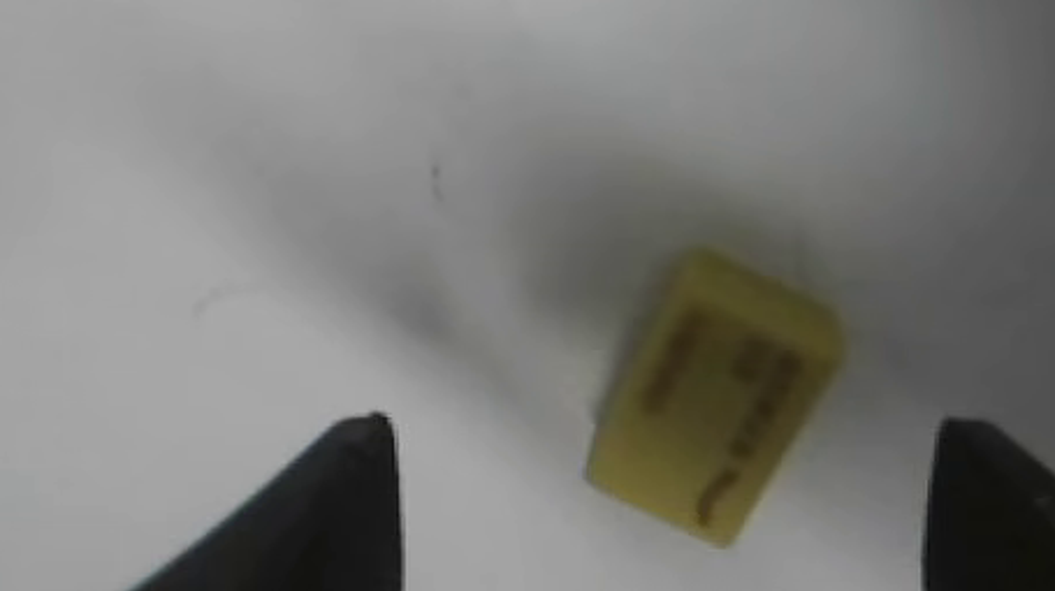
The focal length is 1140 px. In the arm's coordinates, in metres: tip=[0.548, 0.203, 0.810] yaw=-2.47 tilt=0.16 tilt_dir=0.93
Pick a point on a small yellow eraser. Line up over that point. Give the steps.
Small yellow eraser: at (715, 397)
Where the gripper would land: (688, 395)
Gap right in the picture ≈ 0.004 m
Gap up in the picture ≈ 0.000 m
Picture right, in the arm's axes = (cos(yaw), sin(yaw)) = (cos(-2.47), sin(-2.47)) = (-0.783, -0.622)
Picture up, in the arm's axes = (-sin(yaw), cos(yaw)) = (0.622, -0.783)
Move = gap right × picture right + gap up × picture up = 0.004 × (-0.783, -0.622) + 0.000 × (0.622, -0.783) = (-0.003, -0.002) m
Target = tip + move = (0.548, 0.203) + (-0.003, -0.002) = (0.545, 0.201) m
Length of the move = √((-0.003)² + (-0.002)²) = 0.004 m
Lined up before the move (within 0.02 m)? 0.004 < 0.02, so yes
